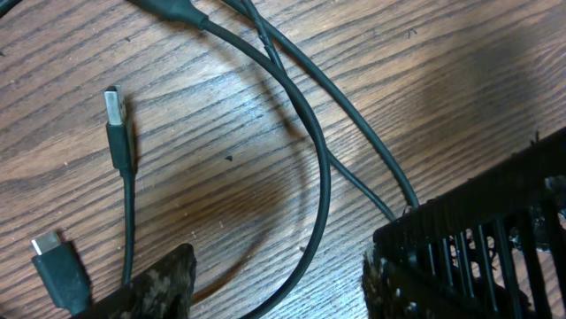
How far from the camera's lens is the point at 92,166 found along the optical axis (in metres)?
0.123

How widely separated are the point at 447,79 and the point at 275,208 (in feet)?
0.363

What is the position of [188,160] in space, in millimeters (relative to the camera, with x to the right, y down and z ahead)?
(-43, 0, 129)

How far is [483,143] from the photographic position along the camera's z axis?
15.2 centimetres

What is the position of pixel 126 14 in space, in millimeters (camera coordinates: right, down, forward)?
(-68, -63, 124)

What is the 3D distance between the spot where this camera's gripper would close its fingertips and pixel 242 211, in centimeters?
4.3

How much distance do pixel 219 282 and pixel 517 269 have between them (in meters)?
0.160

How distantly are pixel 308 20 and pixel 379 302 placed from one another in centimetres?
12.1

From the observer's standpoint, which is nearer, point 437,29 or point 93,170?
point 93,170

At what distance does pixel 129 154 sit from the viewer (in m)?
0.112

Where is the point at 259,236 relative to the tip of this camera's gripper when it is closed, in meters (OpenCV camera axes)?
(-0.010, 0.002, 0.040)

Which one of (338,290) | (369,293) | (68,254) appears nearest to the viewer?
(369,293)

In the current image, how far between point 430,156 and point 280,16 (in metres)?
0.102

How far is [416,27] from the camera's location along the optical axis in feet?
0.475

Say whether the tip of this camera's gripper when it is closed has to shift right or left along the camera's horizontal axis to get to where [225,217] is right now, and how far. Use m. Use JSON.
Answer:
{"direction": "left", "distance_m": 0.026}

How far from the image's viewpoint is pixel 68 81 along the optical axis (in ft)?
0.395

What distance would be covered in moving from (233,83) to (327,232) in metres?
0.083

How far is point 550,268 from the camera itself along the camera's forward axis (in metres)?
0.160

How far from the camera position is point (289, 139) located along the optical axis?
13.6cm

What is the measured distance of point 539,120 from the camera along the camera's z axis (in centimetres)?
15.7

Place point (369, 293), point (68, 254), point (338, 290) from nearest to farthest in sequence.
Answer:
point (369, 293), point (68, 254), point (338, 290)

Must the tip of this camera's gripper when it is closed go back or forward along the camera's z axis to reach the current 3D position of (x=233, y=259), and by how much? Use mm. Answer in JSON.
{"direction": "forward", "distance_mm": 38}

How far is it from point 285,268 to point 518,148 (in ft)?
0.466

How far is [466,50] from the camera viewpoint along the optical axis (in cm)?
15.0

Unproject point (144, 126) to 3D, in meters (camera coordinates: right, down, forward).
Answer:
(-0.061, -0.015, 0.126)

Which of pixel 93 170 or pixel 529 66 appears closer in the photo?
pixel 93 170
